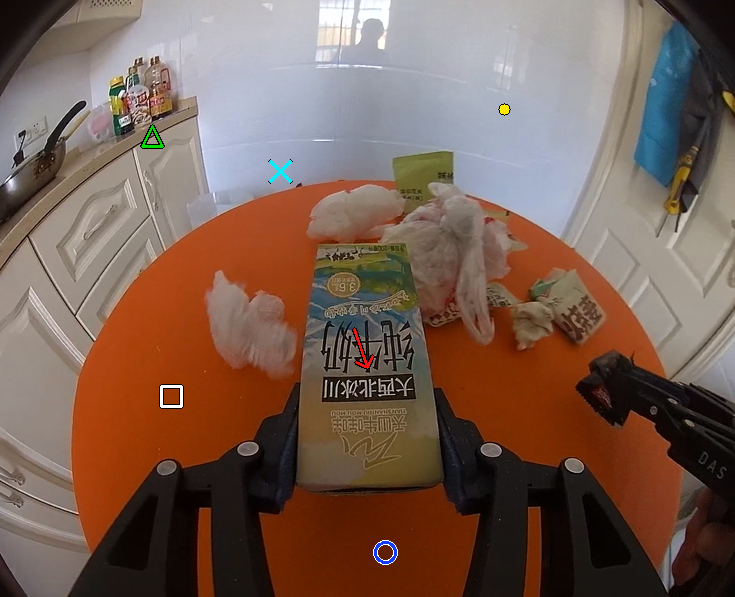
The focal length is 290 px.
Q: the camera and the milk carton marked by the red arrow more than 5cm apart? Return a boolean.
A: true
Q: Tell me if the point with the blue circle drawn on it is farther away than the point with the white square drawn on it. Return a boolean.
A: false
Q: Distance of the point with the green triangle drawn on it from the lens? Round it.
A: roughly 51cm
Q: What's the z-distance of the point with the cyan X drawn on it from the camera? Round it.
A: roughly 96cm
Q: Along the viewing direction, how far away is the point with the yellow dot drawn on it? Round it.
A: roughly 73cm
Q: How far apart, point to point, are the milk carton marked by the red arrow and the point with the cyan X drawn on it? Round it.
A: roughly 104cm
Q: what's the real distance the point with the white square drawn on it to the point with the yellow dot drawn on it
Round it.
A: roughly 108cm
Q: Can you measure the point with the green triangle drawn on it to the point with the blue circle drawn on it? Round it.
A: roughly 89cm
